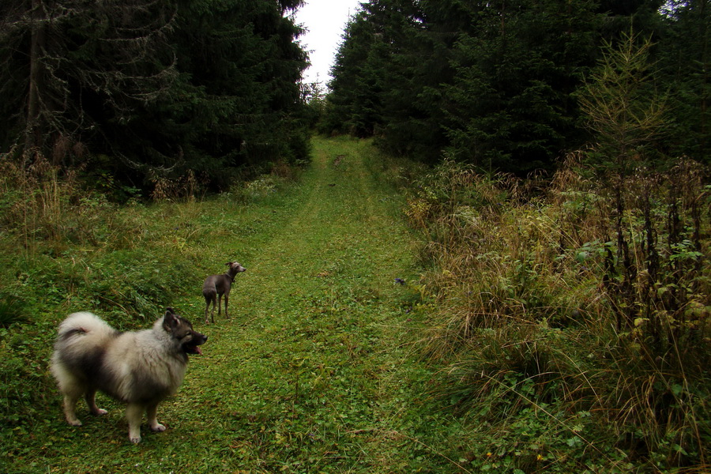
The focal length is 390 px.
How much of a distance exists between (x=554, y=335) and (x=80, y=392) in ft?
14.1

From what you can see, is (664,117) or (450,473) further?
(664,117)

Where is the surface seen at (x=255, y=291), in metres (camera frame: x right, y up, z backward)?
(-1.87, -1.03, -7.28)

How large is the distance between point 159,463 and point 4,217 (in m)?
5.84

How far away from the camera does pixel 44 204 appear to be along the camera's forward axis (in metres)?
6.71

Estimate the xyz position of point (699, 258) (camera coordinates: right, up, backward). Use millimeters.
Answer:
(2401, -152, -2715)

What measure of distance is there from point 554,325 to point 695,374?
1619 mm

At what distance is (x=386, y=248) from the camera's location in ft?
32.0

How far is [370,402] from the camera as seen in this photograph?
394 cm

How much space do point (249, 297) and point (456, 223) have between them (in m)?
4.04

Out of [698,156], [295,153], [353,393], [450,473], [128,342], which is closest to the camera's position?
[450,473]

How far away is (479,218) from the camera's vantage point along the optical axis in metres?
6.55

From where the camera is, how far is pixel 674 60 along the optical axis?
13.0 m

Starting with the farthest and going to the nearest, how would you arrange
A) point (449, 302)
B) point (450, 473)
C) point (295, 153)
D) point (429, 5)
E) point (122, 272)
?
point (295, 153), point (429, 5), point (122, 272), point (449, 302), point (450, 473)

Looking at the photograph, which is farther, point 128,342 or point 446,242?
point 446,242

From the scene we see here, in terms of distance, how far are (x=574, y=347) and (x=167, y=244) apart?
7.62 m

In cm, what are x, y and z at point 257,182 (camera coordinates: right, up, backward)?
(-429, 240, -1698)

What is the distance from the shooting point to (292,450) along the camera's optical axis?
333 cm

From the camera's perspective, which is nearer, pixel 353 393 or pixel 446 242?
pixel 353 393

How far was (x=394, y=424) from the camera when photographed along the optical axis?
11.8ft

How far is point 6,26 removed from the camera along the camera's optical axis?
366 inches

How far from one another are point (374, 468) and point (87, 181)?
12.2 metres

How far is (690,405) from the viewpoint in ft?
7.72
